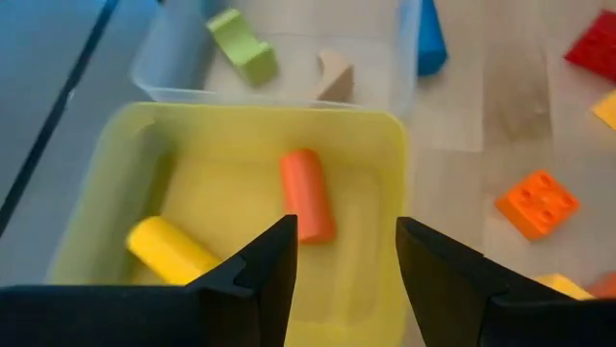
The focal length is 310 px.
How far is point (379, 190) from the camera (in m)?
0.226
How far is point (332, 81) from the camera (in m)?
0.232
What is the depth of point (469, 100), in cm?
24.5
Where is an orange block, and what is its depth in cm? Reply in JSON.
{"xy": [537, 203], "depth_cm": 19.1}
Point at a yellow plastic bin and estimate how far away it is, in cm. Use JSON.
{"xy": [185, 164], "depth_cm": 25.5}
